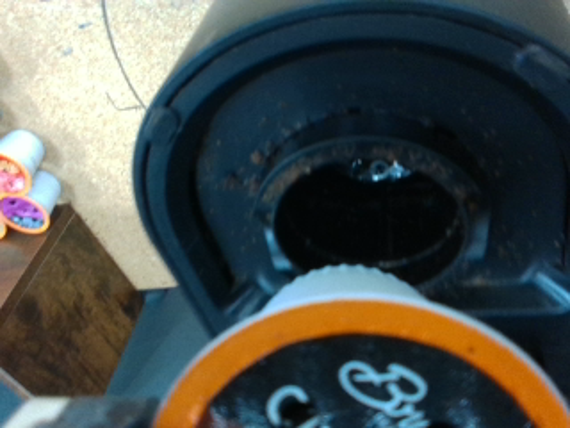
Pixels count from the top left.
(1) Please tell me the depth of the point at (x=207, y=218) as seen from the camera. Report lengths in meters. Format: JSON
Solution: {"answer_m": 0.155}
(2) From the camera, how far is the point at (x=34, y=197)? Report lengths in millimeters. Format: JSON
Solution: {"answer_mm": 502}
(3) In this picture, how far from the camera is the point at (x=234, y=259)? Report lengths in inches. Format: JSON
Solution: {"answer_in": 6.5}
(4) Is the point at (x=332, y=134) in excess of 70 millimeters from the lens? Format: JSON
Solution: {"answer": true}
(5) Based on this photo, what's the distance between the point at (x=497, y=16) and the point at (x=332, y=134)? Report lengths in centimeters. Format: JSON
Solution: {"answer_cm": 4.2}
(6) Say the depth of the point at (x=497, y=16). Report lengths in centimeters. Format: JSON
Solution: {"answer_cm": 9.7}
